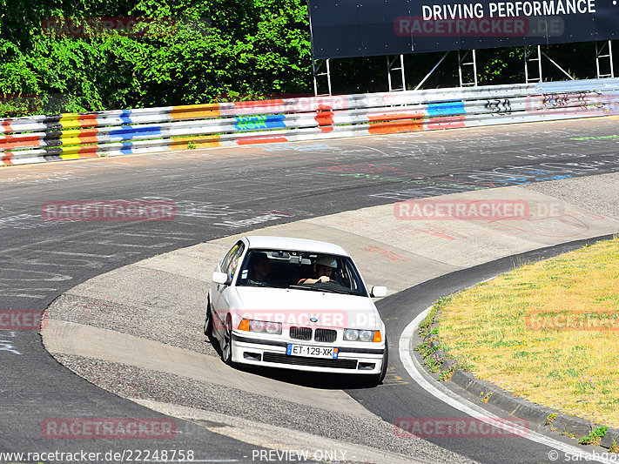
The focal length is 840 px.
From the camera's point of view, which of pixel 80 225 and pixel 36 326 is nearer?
pixel 36 326

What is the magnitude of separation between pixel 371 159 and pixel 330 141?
3.74m

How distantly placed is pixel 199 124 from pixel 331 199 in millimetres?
8988

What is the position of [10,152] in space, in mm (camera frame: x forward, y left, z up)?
(25099, 8950, 2368)

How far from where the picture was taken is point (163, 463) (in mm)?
6128

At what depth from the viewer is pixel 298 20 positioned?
130 ft

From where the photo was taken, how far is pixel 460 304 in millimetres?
13835

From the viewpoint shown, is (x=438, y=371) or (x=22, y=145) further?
(x=22, y=145)

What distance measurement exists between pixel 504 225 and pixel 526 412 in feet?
41.2

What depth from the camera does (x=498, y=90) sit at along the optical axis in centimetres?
3331

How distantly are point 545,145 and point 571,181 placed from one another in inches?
205

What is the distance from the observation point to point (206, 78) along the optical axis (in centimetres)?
3926

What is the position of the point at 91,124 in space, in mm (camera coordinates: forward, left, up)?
(26218, 6786, 3339)

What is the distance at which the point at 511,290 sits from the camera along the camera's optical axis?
14542 millimetres

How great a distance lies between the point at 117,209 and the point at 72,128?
793cm

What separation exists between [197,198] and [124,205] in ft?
6.64

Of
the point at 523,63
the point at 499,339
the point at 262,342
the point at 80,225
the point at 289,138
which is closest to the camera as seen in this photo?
the point at 262,342

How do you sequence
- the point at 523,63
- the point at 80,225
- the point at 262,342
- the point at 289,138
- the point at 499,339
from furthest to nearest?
the point at 523,63
the point at 289,138
the point at 80,225
the point at 499,339
the point at 262,342

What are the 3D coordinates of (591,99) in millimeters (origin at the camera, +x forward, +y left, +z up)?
(35079, -11684, 5482)

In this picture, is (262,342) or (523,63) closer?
(262,342)

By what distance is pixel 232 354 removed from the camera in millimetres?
9623

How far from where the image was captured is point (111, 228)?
17795 mm

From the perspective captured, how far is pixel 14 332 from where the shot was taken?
10084 mm
